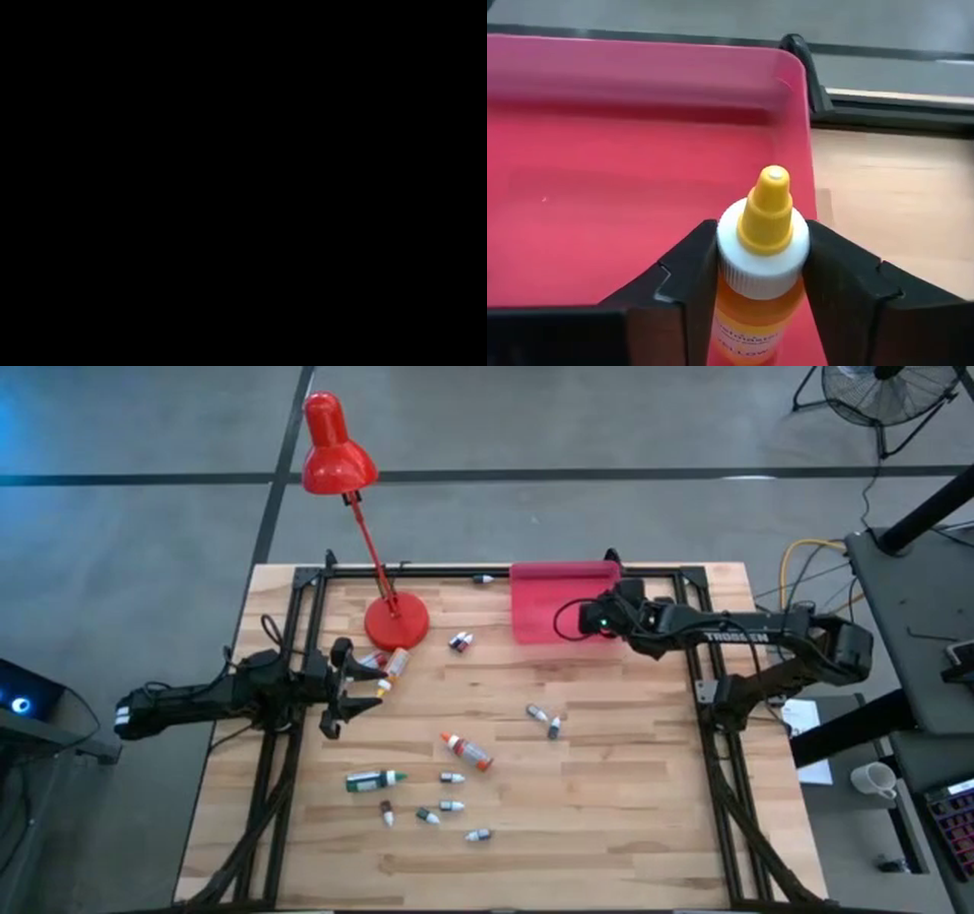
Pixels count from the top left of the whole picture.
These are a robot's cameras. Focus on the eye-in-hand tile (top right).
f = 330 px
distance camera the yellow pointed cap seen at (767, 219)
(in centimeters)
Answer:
About 8.6 centimeters.
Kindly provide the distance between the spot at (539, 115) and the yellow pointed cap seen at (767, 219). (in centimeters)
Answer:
About 24.0 centimeters.
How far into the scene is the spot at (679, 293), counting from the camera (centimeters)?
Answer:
About 6.2 centimeters.
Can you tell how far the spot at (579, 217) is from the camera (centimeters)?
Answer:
About 21.6 centimeters.
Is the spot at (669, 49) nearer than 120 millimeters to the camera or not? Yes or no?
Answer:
No.
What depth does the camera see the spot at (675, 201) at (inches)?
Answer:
About 8.8 inches.
